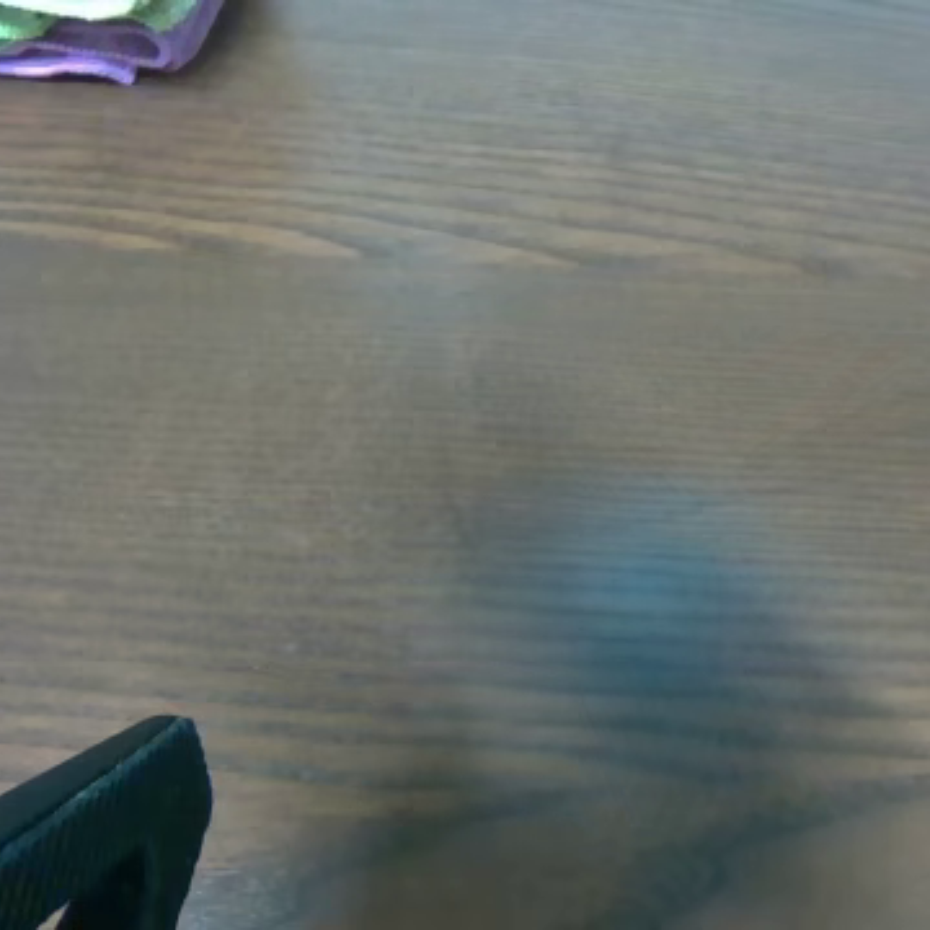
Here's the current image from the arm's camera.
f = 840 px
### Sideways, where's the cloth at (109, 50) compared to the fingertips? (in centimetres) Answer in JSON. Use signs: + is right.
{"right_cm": -18.5}

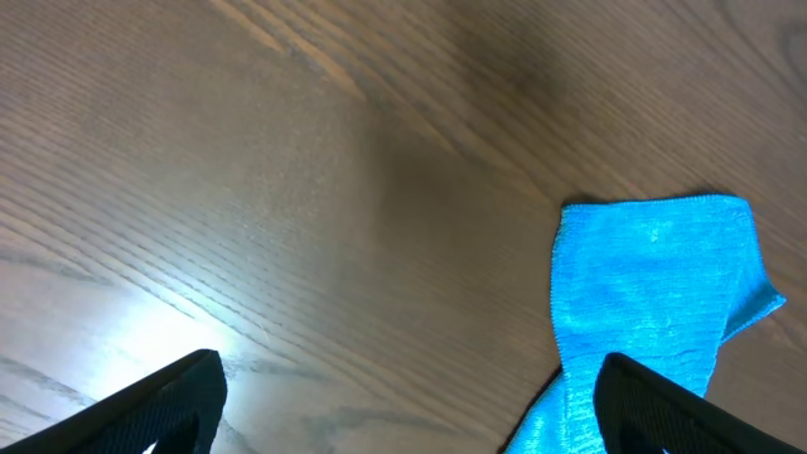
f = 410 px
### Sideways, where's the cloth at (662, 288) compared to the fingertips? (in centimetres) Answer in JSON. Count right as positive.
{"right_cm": 21.2}

